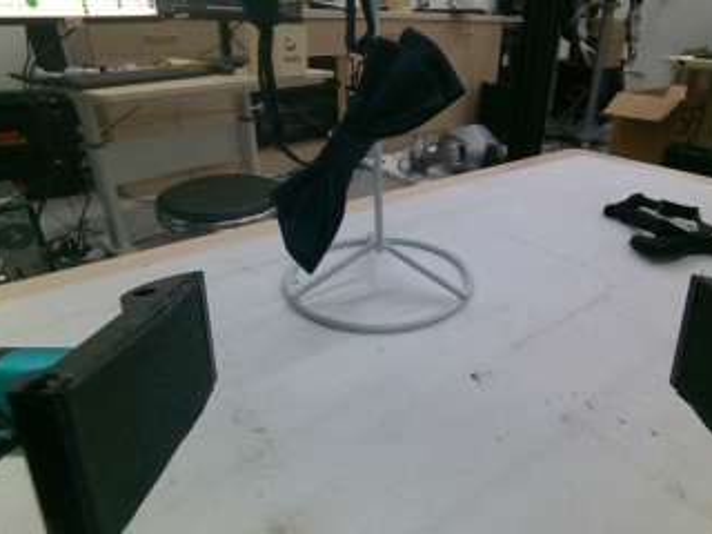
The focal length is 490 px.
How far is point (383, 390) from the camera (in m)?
0.254
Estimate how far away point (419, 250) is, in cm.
40.5
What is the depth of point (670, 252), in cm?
39.1
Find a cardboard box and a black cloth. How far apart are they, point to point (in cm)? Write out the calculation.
Cardboard box: pixel (670, 116), depth ≈ 203.0 cm
Black cloth: pixel (408, 87), depth ≈ 21.0 cm
Offset in the image plane ≈ 129.0 cm
Depth offset = 203.0 - 21.0 = 182.0 cm
Straight-line distance = sqrt(offset in the image plane^2 + depth offset^2) = sqrt(129.0^2 + 182.0^2) = 223.1 cm
